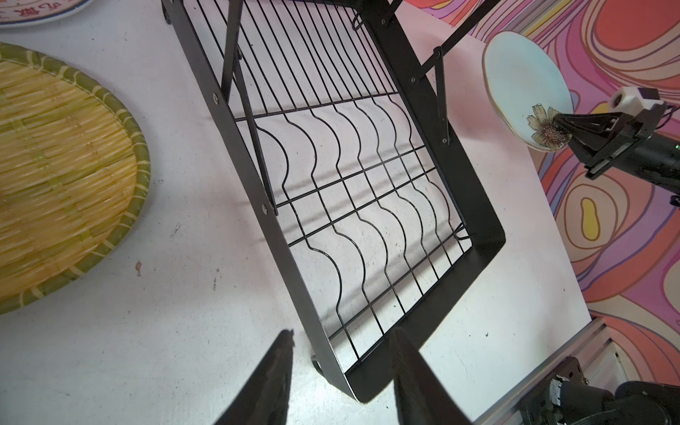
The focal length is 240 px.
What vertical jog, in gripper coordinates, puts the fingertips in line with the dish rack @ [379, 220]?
The up/down move of the end effector in its own frame that lines it up with the dish rack @ [379, 220] is 5.9 cm down.

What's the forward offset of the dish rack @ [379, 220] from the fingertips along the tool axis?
The gripper's remaining advance to be level with the dish rack @ [379, 220] is 20.0 cm.

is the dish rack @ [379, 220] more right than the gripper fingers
yes

